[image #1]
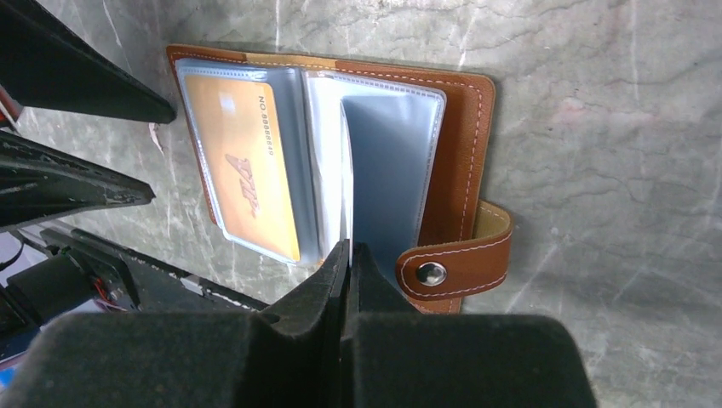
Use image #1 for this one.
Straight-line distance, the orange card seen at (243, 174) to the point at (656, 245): 158 millimetres.
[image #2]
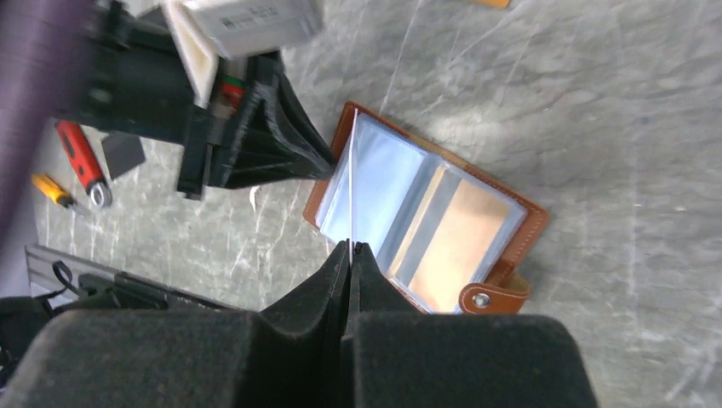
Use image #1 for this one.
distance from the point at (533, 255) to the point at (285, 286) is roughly 149 millimetres
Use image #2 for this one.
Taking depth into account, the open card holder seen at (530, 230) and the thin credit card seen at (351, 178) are 125 millimetres apart.
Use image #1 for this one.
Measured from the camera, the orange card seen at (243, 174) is 171 millimetres away.
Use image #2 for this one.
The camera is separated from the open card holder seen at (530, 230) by 220 millimetres.
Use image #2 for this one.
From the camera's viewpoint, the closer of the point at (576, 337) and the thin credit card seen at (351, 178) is the point at (576, 337).
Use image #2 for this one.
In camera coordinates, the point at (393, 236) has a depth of 262 millimetres.
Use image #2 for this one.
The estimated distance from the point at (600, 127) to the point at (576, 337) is 124 millimetres.
